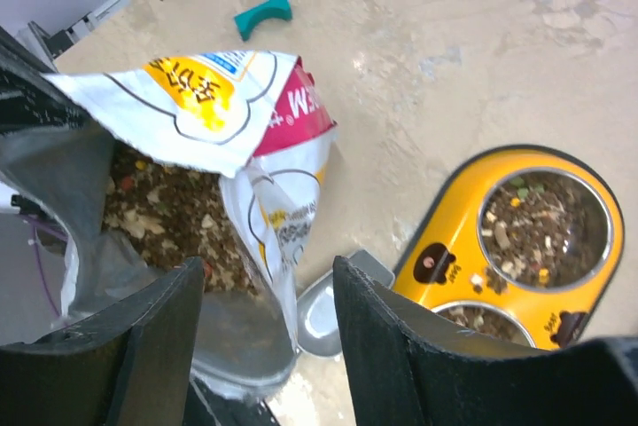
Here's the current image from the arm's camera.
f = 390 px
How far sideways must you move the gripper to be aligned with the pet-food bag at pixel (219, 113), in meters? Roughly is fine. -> For the pet-food bag: 0.03 metres left.
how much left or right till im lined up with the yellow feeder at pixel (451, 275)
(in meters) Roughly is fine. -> That's 0.21 metres right.
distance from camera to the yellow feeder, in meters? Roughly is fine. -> I'd say 0.43 metres.
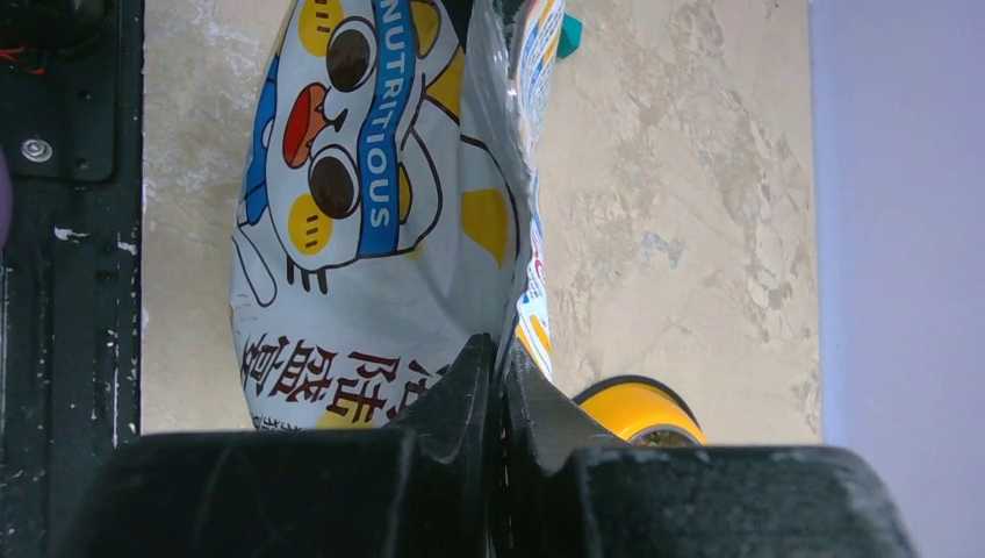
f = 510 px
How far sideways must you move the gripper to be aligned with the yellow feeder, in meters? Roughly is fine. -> For the yellow feeder: 0.12 metres right.
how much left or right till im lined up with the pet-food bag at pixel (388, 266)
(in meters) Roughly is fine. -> That's 0.04 metres left.
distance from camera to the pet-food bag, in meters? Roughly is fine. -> I'd say 0.17 metres.
